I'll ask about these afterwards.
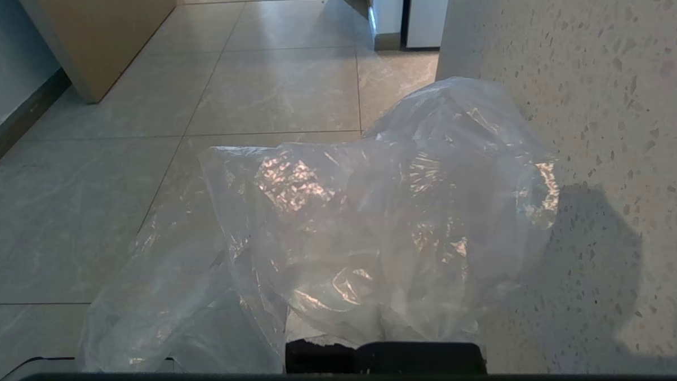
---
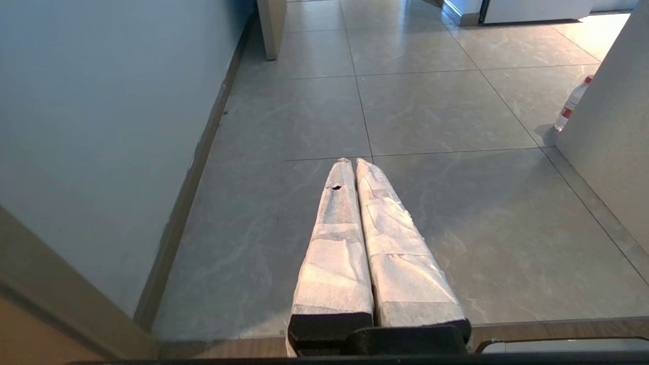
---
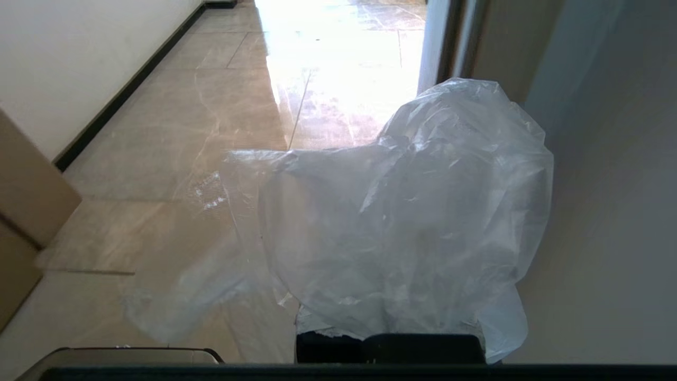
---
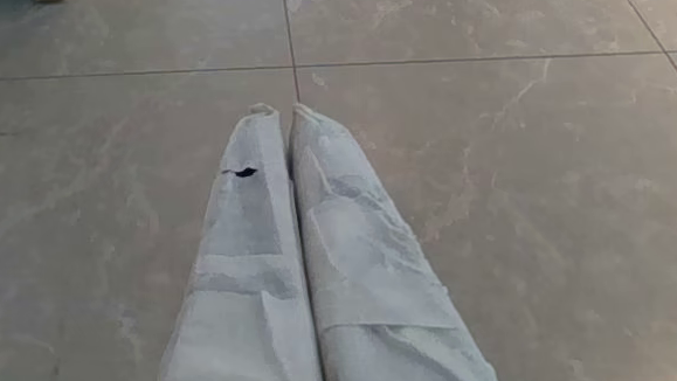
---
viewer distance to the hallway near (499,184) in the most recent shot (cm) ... 110
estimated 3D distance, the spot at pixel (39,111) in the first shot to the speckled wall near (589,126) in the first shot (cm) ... 174
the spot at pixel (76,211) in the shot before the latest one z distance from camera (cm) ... 103
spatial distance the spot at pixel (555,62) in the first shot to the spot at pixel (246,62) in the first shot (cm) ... 158
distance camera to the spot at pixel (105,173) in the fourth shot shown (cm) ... 105
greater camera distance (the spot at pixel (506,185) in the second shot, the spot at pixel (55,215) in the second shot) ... spot at pixel (506,185) in the second shot
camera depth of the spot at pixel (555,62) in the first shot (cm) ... 17
